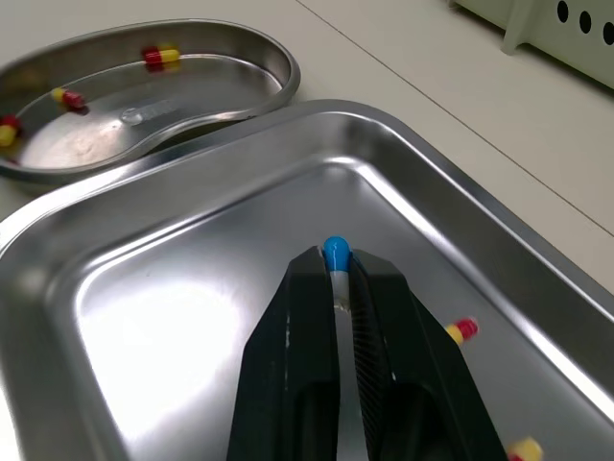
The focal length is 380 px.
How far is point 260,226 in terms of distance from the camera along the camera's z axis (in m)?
0.187

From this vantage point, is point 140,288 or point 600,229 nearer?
point 140,288

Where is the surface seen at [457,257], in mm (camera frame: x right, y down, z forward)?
(76, 13, 189)

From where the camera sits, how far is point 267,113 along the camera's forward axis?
19.4cm

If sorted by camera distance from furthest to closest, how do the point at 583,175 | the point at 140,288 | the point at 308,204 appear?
the point at 583,175
the point at 308,204
the point at 140,288

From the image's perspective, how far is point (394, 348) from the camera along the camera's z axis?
0.063 meters

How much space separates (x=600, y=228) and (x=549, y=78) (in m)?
0.158

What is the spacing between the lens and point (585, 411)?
0.151 m

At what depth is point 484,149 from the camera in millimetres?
244

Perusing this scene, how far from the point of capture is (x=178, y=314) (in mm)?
154

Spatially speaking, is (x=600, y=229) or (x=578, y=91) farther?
(x=578, y=91)

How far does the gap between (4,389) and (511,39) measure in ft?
1.286

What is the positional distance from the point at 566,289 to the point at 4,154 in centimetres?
27.3

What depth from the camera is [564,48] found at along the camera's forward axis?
29.3 cm

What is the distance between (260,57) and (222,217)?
129 millimetres

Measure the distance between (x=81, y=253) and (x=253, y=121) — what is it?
0.100 metres

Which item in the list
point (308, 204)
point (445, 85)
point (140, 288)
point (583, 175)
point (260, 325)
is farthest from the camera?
point (445, 85)

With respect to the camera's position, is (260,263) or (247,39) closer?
(260,263)

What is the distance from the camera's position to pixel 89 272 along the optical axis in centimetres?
15.7

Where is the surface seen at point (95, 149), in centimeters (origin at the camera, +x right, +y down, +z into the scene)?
(-11.7, -4.6, 20.4)

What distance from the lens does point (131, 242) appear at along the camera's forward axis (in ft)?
0.547

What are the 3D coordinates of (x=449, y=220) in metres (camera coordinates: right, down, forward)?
(0.073, -0.006, 0.190)
